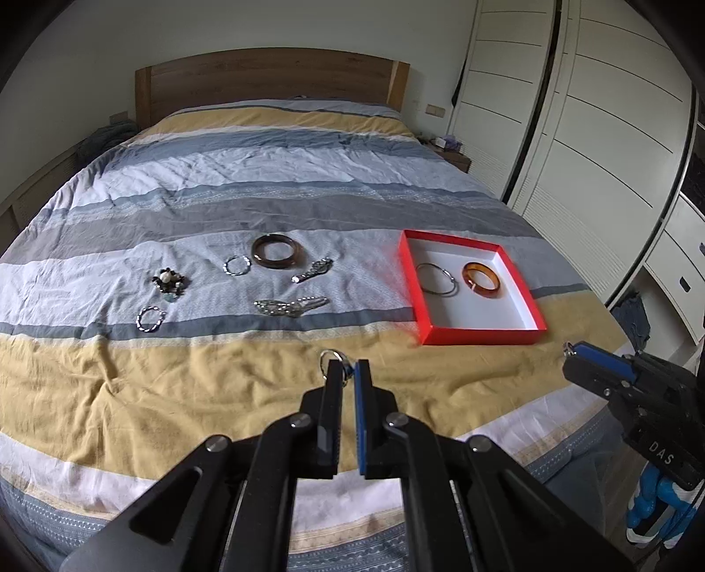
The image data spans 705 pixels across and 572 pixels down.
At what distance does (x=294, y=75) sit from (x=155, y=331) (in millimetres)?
1743

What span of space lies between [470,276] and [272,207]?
15.63 inches

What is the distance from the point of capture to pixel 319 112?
1215mm

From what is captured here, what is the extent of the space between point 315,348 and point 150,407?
19.8 cm

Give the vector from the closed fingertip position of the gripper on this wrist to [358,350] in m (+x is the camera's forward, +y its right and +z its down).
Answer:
(0.174, 0.011, 0.028)

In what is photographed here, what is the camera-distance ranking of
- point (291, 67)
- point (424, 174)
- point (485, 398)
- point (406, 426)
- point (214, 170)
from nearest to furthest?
1. point (406, 426)
2. point (485, 398)
3. point (214, 170)
4. point (424, 174)
5. point (291, 67)

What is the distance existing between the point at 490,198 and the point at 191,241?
2.827 feet

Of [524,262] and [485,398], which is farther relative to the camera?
[524,262]

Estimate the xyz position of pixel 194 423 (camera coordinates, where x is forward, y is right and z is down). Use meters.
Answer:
(0.207, -0.148, 0.122)

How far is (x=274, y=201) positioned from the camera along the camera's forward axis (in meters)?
0.527

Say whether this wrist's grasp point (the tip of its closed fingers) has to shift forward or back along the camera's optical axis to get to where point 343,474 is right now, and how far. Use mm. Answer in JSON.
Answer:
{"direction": "forward", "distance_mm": 72}

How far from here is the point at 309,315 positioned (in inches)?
13.07

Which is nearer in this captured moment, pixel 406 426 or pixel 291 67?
pixel 406 426

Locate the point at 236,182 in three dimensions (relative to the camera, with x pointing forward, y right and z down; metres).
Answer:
(0.585, -0.276, -0.280)

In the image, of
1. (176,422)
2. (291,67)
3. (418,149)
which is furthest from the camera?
(291,67)

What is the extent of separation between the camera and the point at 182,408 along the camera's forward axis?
0.704 feet

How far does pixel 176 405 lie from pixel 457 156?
6.679 feet

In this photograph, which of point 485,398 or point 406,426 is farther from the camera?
point 485,398

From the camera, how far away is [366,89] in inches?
56.21

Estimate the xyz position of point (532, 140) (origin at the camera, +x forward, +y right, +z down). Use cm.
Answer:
(112.1, 108.2, -91.9)

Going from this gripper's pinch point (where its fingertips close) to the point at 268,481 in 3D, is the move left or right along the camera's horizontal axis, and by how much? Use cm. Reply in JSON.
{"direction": "left", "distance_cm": 2.0}

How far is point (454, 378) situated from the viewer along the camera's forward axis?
0.945 feet

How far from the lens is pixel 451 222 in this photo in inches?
22.09

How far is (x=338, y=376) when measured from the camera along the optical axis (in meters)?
0.106

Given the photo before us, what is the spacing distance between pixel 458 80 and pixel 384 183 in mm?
1785

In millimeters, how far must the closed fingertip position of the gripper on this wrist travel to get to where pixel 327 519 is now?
160

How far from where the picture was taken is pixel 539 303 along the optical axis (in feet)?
1.354
